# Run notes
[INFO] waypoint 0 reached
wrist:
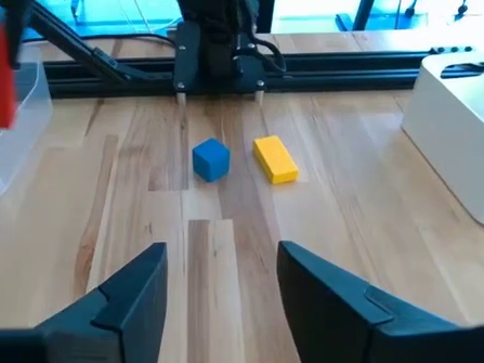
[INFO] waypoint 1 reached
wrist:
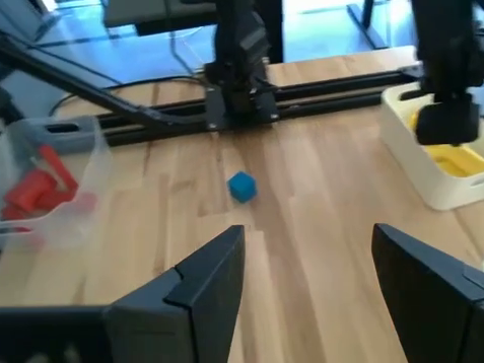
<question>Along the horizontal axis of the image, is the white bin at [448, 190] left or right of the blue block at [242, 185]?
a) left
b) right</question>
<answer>b</answer>
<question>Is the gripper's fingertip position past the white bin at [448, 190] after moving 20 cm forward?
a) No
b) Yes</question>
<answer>a</answer>
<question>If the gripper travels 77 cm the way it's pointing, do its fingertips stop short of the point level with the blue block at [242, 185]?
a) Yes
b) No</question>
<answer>b</answer>
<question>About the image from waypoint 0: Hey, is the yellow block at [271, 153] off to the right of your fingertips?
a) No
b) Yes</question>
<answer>b</answer>
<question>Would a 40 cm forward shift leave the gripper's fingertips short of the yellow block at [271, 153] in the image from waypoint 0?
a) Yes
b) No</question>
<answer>b</answer>
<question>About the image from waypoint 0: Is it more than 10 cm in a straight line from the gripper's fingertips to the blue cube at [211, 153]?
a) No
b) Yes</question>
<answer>b</answer>
